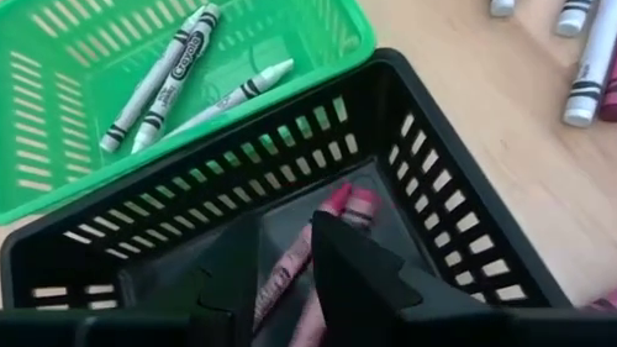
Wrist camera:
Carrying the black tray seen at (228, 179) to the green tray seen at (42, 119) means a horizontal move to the left in the frame.
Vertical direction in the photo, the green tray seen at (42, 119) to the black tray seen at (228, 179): down.
